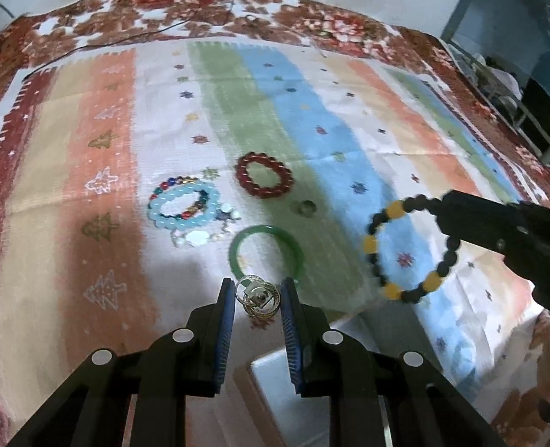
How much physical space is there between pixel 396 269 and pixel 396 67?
859mm

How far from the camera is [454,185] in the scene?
17.67 inches

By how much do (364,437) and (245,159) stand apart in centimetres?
32.1

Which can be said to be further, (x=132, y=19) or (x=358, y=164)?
(x=132, y=19)

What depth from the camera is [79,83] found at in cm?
34.0

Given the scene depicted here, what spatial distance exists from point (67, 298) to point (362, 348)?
240 millimetres

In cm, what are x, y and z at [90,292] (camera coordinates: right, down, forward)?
(-16.3, 6.2, 19.0)

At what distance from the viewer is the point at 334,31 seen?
748mm

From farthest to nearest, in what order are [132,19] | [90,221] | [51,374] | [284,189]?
1. [132,19]
2. [284,189]
3. [90,221]
4. [51,374]

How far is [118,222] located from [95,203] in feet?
0.132

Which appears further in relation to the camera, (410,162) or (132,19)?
(132,19)

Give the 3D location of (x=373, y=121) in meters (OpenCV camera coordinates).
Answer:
(0.197, -0.199, 0.473)

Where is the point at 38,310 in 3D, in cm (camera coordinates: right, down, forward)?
(-21.4, 8.1, 16.2)

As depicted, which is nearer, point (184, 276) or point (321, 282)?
point (184, 276)

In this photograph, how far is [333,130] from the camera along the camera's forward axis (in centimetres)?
41.4

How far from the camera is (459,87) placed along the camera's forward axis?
84.0cm

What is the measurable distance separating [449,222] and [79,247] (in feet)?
0.978

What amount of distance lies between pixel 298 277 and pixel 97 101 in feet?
1.311

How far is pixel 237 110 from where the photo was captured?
0.385 m

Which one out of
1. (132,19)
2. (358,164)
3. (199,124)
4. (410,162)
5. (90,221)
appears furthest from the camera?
(132,19)

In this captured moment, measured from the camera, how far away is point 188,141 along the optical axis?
32.3 centimetres

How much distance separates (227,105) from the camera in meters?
0.387

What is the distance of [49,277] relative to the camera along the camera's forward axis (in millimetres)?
183
